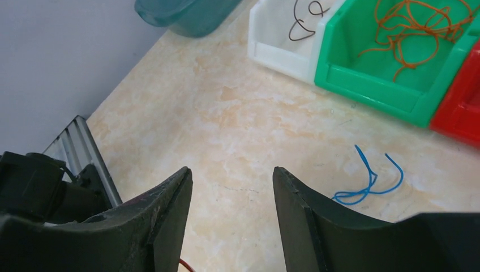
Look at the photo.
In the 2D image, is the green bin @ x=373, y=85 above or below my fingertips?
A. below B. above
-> B
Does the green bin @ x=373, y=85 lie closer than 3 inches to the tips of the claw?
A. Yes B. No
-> B
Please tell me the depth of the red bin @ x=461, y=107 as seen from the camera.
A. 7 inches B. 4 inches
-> A
